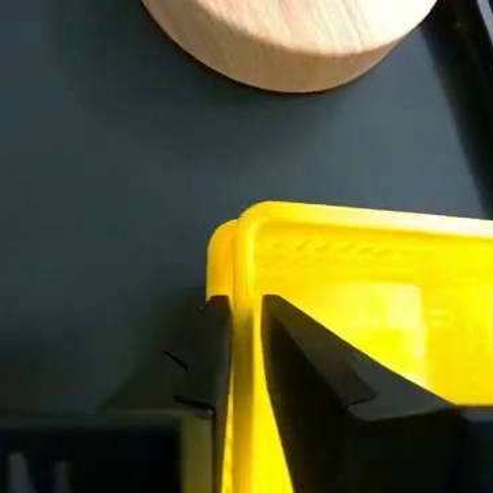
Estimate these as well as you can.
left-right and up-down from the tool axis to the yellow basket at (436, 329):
right: 7.0 cm, then down: 3.0 cm
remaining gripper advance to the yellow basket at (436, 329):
4.6 cm
